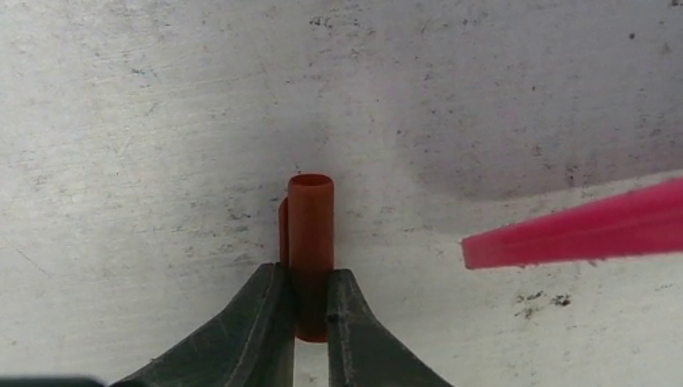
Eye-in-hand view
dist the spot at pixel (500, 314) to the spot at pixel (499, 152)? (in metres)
0.048
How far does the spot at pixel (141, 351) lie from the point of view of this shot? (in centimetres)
15.6
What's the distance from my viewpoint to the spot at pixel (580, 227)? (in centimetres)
6.3
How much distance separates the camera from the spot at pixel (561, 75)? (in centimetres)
14.6
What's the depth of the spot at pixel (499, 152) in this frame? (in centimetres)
15.1
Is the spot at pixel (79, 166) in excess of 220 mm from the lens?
No.
